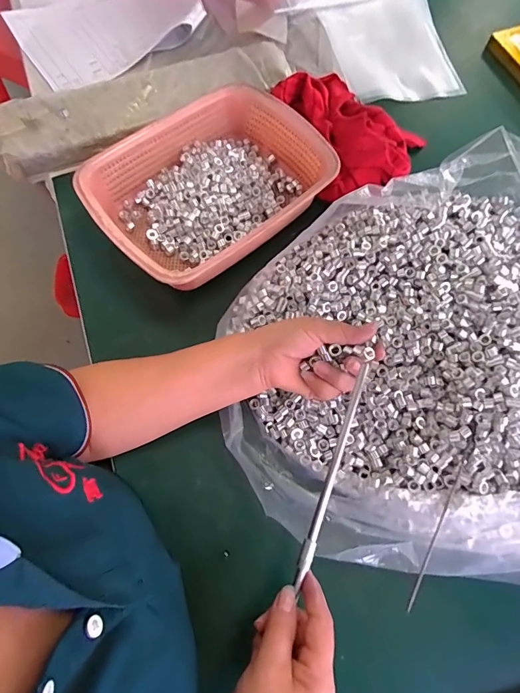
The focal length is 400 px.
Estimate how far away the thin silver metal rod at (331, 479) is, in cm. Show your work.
Endpoints: (364, 362), (296, 594)
True size ≈ 21.8 cm
Size in the image = √((364 - 296)² + (594 - 362)²) = 242 px
Depth = focal length · true size / size in the image = 400 · 21.8 / 242 = 36.0 cm
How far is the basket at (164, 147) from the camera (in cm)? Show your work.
Endpoints: (114, 245), (300, 114)
True size ≈ 30.0 cm
Size in the image = √((300 - 114)² + (245 - 114)²) = 228 px
Depth = focal length · true size / size in the image = 400 · 30.0 / 228 = 52.6 cm
